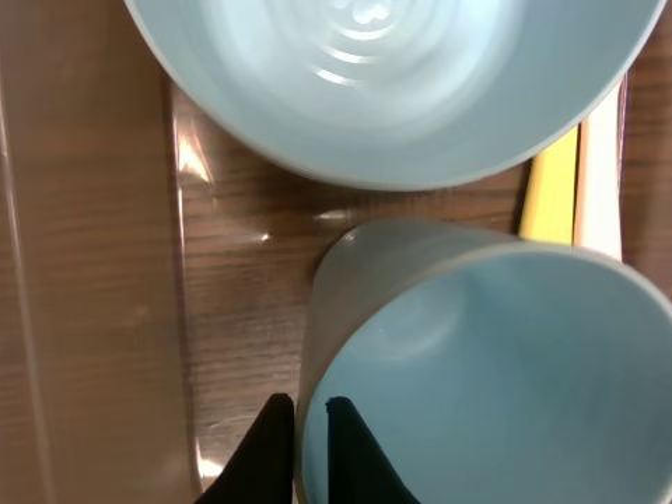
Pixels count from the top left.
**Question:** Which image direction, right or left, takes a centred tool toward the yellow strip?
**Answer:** right

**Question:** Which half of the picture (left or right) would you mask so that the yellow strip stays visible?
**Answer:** left

